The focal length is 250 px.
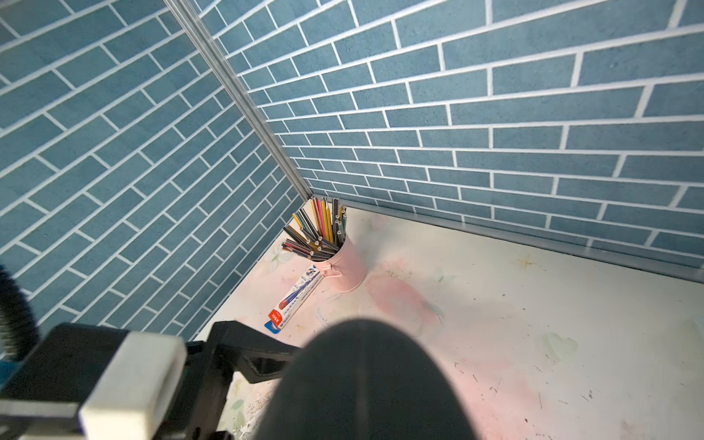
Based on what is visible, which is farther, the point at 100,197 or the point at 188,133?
the point at 188,133

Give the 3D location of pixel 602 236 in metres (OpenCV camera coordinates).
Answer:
(0.414, 0.012, 0.414)

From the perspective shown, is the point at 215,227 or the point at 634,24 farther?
the point at 215,227

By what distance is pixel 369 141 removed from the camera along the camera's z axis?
1.839 feet

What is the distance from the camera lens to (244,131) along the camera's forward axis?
73.5 cm

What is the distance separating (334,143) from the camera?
64.2cm

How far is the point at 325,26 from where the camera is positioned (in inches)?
16.52

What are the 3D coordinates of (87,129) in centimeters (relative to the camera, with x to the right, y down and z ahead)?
(-54.5, -18.8, 50.1)

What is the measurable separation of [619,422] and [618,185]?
28.3 cm

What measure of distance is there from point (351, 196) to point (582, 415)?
25.56 inches

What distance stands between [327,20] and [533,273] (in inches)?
21.13

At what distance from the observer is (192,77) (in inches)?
24.32

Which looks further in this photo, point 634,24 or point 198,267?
point 198,267

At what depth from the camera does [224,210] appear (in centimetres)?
72.9

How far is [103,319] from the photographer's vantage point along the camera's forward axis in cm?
56.7

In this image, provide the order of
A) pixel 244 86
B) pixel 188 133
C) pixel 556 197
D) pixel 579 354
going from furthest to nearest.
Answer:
pixel 244 86, pixel 188 133, pixel 556 197, pixel 579 354

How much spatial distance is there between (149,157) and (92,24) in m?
0.238

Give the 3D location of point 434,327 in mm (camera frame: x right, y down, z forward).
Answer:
(142, 165, 443)

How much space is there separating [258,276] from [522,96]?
701 mm

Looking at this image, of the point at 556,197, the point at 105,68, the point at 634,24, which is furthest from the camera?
the point at 105,68

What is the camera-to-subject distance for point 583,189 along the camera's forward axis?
0.376 meters

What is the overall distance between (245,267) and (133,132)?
43.1 centimetres

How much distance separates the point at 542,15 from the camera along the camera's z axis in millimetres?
270
